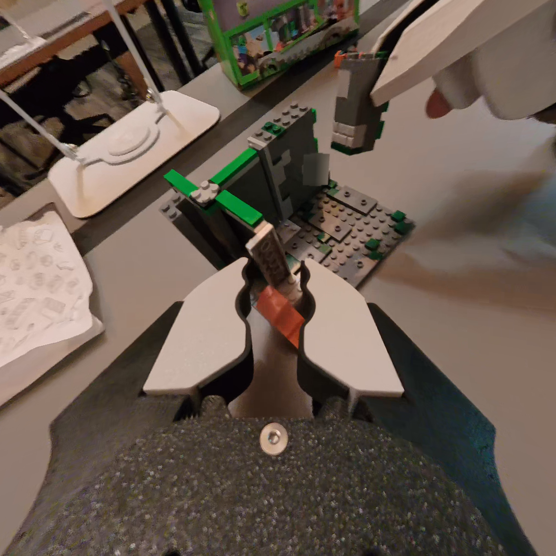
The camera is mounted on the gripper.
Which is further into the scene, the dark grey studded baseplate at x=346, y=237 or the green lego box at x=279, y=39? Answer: the green lego box
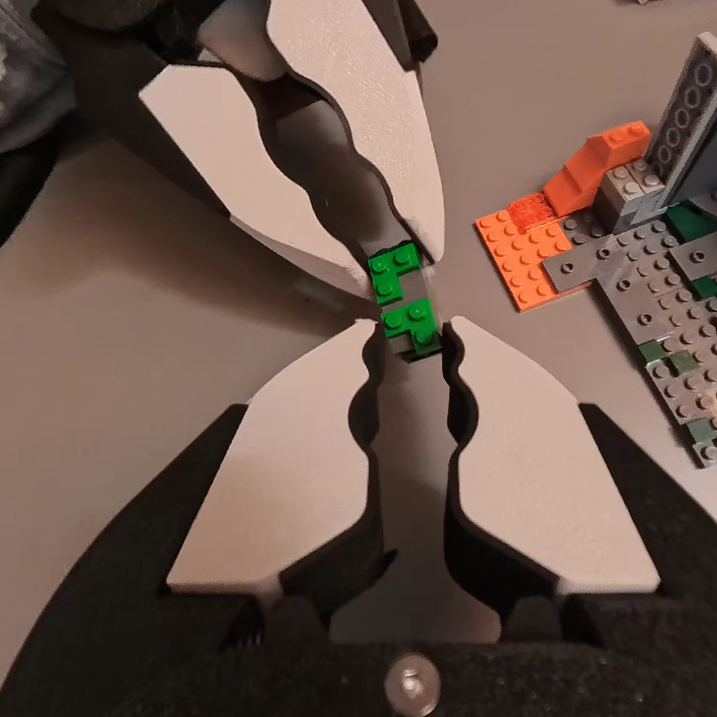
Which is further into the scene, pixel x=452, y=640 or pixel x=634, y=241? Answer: pixel x=634, y=241
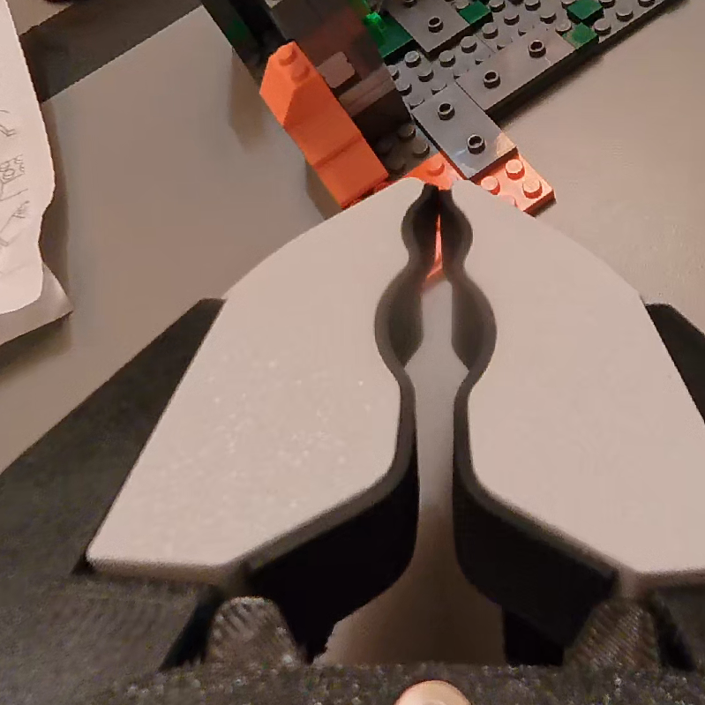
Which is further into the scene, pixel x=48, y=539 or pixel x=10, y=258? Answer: pixel x=10, y=258
